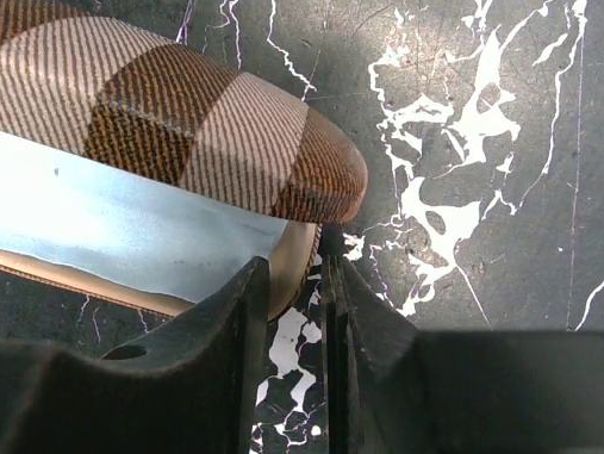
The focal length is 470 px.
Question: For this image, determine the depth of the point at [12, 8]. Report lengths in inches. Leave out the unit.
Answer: 3.3

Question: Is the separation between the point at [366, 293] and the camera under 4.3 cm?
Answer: No.

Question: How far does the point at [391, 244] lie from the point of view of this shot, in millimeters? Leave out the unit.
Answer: 159

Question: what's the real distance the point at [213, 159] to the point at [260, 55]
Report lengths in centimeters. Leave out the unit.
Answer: 7.6

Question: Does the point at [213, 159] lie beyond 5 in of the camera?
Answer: No.

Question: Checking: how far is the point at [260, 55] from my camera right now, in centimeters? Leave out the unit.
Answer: 14.3

